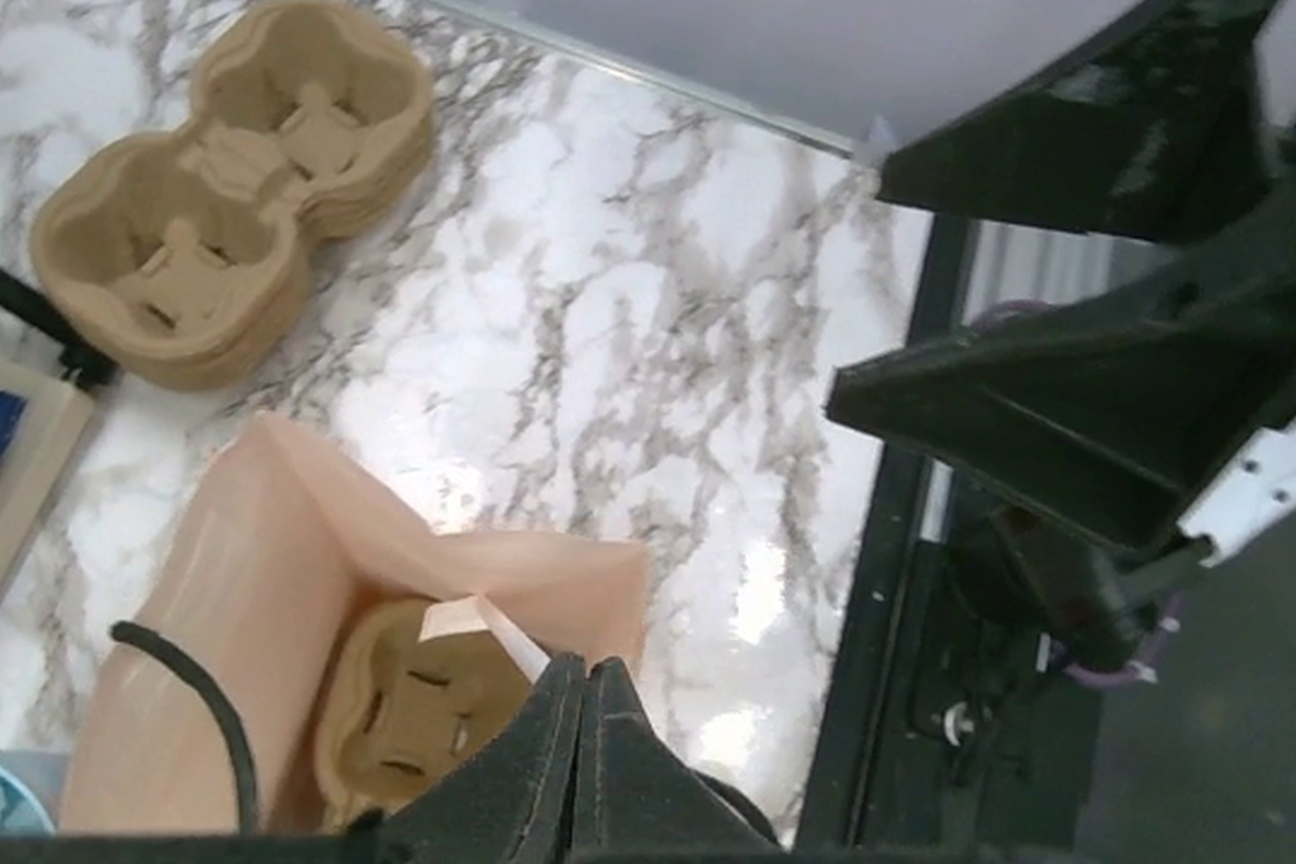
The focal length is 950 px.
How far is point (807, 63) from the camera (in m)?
0.603
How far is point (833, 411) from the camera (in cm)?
23.2
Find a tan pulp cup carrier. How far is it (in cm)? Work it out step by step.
Position in the image: (174, 244)
Opposite edges: (92, 343), (396, 39)
Apparent size = √((396 − 92)² + (343 − 39)²) = 430 px
Actual size ≈ 21.9 cm
Distance from the camera = focal length × actual size / apparent size = 950 × 21.9 / 430 = 48.4 cm
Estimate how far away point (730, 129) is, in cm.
60.4
